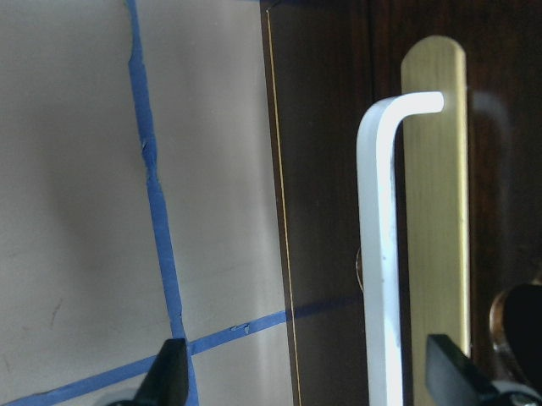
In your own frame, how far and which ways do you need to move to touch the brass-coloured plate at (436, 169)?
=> Right by 0.05 m, up by 0.07 m, back by 0.00 m
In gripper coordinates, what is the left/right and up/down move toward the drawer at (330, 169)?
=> Right by 0.02 m, up by 0.07 m
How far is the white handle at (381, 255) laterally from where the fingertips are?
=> Right by 0.03 m
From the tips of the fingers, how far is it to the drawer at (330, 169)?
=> Roughly 0.10 m
